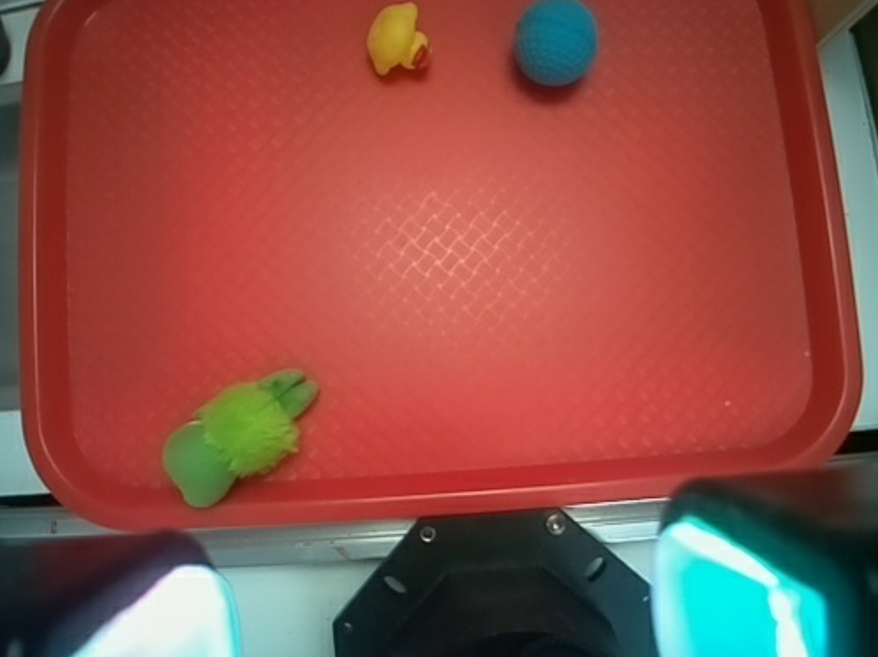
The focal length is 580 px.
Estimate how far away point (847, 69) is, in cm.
29.7
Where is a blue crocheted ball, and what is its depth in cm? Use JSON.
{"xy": [554, 39], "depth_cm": 26.6}
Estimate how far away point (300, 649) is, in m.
0.28
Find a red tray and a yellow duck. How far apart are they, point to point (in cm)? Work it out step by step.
Red tray: pixel (445, 485), depth ≈ 26.8 cm
Yellow duck: pixel (395, 39), depth ≈ 27.8 cm
Gap across the image ≈ 21.5 cm
Depth gap = 27.8 - 26.8 = 1.0 cm
Distance = √(gap across the image² + depth gap²) = √(21.5² + 1.0²) = 21.5 cm
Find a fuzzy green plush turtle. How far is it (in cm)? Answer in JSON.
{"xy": [237, 437], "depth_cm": 25.6}
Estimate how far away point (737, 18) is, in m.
0.30
